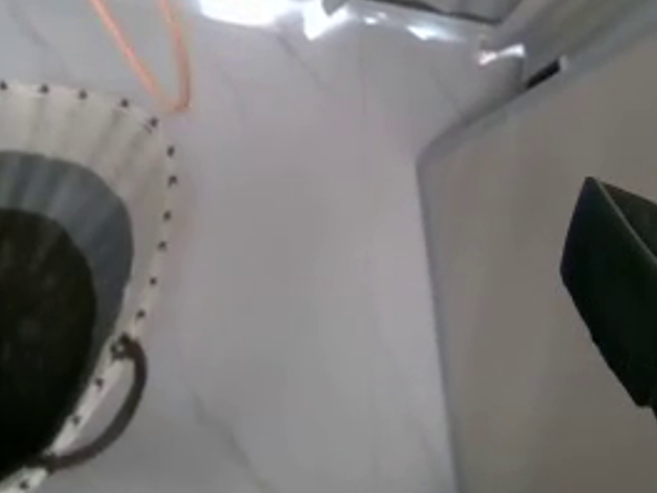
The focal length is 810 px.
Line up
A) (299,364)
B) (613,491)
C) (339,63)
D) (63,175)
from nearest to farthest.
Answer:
(63,175) → (613,491) → (299,364) → (339,63)

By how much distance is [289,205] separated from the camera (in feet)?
4.49

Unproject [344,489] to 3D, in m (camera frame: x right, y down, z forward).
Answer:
(0.020, 0.372, 1.261)

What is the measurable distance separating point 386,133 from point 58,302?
0.70 metres

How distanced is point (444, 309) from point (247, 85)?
51.1cm

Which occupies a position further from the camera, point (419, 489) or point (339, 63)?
point (339, 63)

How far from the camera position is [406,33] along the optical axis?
61.90 inches

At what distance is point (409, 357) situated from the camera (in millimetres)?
1375

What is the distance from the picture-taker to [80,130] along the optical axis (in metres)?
0.82

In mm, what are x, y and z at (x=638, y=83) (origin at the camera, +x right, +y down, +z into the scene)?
(407, -219, 1137)

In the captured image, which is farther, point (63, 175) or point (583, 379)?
point (583, 379)

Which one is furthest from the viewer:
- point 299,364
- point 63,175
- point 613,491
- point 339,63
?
point 339,63

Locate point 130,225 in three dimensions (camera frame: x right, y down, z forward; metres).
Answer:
(-0.215, -0.023, 0.850)

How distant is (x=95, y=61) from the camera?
1293 mm

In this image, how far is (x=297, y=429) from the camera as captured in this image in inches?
49.45

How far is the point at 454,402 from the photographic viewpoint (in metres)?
1.36

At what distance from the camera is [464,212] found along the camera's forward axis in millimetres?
1394

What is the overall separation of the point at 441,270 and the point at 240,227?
360 millimetres

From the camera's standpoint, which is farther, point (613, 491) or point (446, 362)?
point (446, 362)

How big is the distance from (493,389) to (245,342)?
15.33 inches

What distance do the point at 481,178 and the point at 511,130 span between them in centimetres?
9.3

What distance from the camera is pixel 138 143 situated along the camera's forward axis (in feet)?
2.69

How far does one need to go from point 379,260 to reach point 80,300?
0.56 meters
